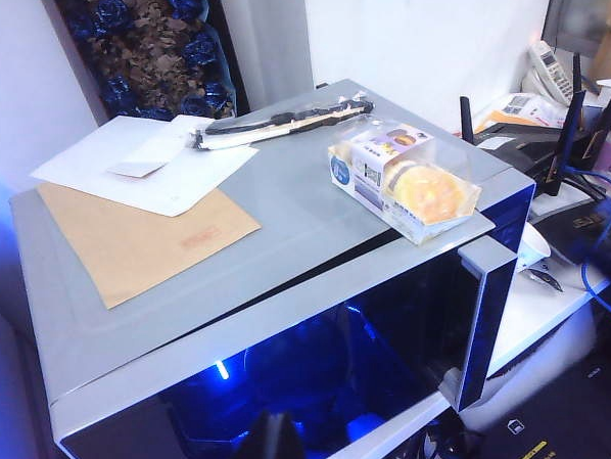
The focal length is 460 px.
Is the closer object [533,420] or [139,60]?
[139,60]

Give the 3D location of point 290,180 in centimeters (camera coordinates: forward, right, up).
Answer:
(47.9, -1.5, 5.1)

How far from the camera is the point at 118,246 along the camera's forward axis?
0.43 meters

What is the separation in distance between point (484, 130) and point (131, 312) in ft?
2.66

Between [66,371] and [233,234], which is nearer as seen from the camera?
[66,371]

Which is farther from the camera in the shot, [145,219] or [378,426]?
[378,426]

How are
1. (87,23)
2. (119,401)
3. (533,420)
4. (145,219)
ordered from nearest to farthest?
(119,401) → (145,219) → (87,23) → (533,420)

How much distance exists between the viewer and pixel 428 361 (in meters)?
0.51

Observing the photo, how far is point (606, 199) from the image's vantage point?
2.431 ft

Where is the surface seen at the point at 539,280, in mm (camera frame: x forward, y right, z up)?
(686, 351, -77)

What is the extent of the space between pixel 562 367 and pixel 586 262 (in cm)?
26.3

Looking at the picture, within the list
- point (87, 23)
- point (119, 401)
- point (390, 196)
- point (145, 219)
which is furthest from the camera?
point (87, 23)

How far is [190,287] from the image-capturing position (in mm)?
382

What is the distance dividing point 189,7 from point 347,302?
53.5 centimetres

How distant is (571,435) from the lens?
744mm

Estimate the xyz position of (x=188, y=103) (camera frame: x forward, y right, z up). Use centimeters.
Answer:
(70.4, -17.5, 18.8)

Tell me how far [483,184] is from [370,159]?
5.28 inches

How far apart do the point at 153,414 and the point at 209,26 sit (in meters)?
0.56

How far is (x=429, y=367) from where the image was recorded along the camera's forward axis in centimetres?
52.3

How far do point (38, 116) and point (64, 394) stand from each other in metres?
0.55

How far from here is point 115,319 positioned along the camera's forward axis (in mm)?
365

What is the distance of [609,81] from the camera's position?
0.90 metres

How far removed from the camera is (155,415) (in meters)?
0.33
